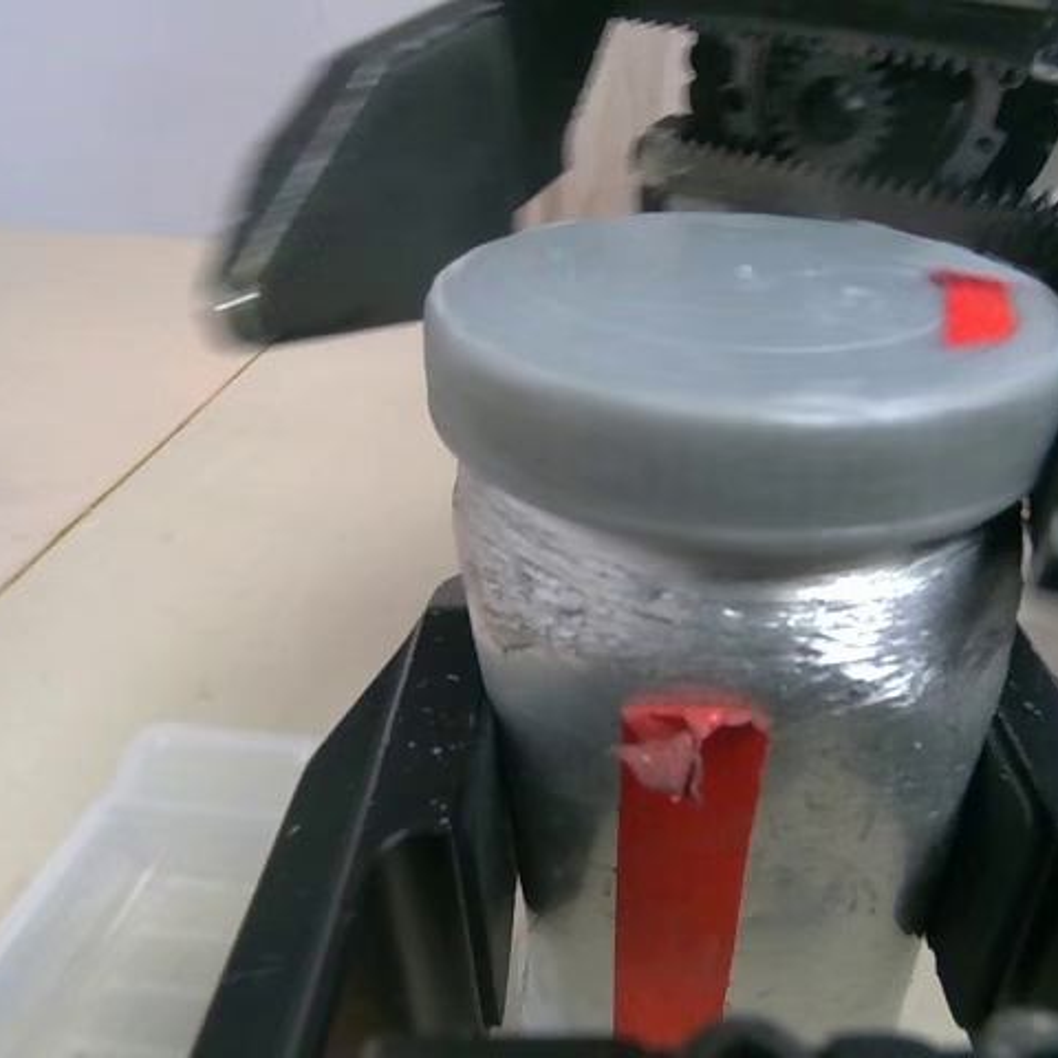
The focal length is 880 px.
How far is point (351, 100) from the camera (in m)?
0.07
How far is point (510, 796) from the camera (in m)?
0.07
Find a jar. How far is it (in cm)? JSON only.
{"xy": [671, 463], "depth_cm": 5.1}
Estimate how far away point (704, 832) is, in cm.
6.0
